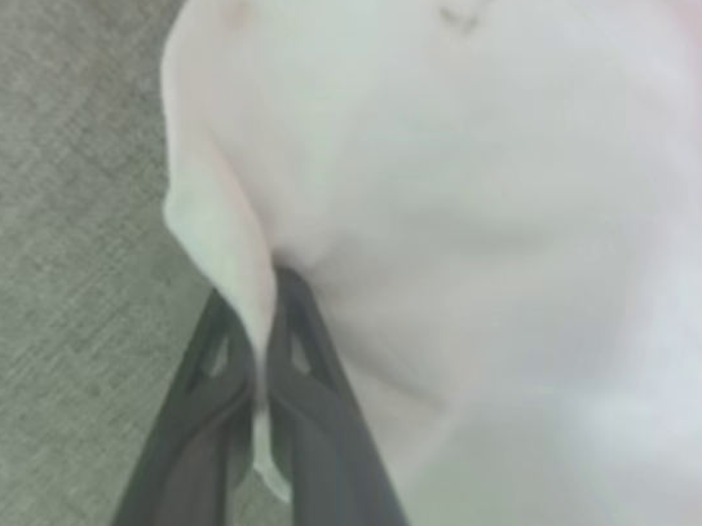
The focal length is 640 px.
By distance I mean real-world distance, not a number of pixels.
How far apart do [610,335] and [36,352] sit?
0.089 m

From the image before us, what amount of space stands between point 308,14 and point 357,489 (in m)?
0.063

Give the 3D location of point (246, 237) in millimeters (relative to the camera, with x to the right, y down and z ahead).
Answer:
(-15, -4, 92)

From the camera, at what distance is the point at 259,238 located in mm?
94

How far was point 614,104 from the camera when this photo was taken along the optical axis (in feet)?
0.304

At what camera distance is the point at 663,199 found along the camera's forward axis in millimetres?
96

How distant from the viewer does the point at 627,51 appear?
91mm

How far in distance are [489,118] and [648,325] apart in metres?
0.039

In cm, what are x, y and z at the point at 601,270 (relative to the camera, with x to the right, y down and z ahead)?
(3.7, 0.1, 9.7)

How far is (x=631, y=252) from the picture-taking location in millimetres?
97

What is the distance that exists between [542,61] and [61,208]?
0.242 feet

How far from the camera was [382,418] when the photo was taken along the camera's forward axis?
101mm

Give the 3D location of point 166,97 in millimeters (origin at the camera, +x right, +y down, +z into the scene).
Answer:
(-26, -24, 87)

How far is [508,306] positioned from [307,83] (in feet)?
0.147

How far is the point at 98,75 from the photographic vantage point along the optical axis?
3.47 inches

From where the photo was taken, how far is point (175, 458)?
69mm

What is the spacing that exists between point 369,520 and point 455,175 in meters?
0.050

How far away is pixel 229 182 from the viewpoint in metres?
0.091
